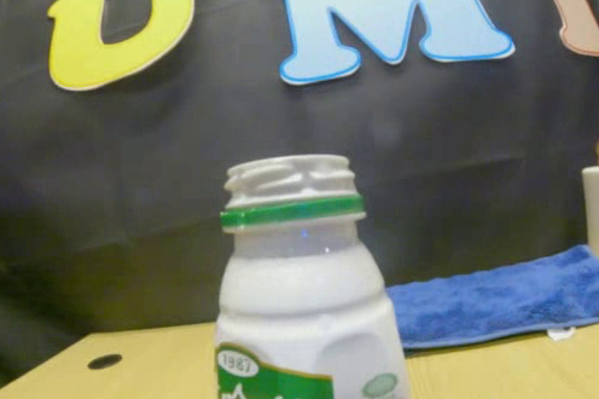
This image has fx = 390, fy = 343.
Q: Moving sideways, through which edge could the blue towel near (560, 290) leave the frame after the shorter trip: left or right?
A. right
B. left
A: A. right
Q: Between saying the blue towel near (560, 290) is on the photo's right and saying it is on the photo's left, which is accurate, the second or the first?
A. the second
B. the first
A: B. the first
